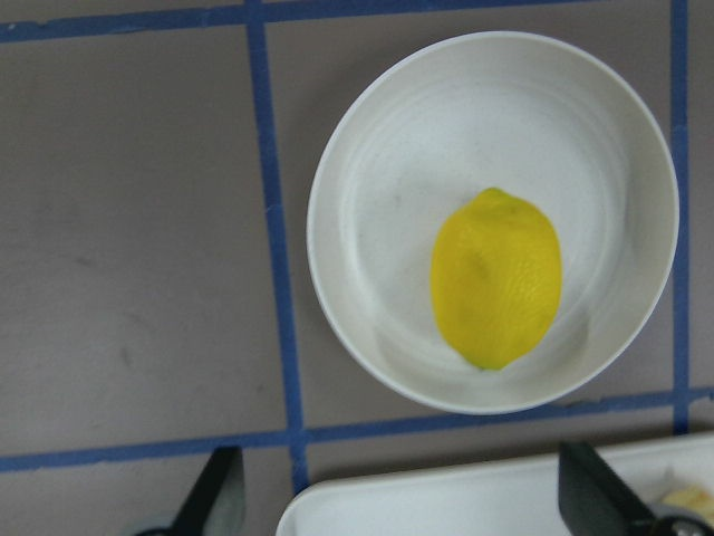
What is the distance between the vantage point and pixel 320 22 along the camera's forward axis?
0.277 meters

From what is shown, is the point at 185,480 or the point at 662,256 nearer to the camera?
the point at 662,256

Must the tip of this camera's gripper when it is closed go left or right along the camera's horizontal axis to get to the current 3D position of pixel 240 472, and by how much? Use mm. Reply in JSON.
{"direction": "left", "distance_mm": 45}

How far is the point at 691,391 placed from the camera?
32.0 cm

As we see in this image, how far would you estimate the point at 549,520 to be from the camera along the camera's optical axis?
324 millimetres

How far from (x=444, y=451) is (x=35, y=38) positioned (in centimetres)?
32.6

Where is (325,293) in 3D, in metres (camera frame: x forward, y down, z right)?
(0.273, 0.013, -0.018)

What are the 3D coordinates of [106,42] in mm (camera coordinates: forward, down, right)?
(273, -119, -134)

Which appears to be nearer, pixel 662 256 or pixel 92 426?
pixel 662 256

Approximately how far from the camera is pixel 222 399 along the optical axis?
1.003 ft

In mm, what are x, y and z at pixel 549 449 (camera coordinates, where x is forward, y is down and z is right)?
(320, 112, 117)

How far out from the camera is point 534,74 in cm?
27.5

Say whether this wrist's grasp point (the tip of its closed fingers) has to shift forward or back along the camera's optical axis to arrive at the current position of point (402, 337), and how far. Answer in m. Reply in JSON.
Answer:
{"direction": "forward", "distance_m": 0.138}

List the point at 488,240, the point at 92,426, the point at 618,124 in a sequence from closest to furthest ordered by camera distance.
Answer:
1. the point at 488,240
2. the point at 618,124
3. the point at 92,426

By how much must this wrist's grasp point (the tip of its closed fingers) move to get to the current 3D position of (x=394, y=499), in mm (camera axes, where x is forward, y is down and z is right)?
(158, 84, 10)

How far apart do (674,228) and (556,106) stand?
0.298ft

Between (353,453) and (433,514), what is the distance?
6.4cm

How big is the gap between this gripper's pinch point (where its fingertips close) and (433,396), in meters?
0.129

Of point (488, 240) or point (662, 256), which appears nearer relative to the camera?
point (488, 240)

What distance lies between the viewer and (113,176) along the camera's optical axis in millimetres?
284

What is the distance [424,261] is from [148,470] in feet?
0.675

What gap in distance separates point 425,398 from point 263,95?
0.186m

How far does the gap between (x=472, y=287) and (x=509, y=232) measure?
30mm

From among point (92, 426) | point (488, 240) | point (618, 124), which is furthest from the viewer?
point (92, 426)

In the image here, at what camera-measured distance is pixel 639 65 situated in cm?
28.8

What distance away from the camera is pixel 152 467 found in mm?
310

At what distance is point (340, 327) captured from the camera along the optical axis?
0.904 feet
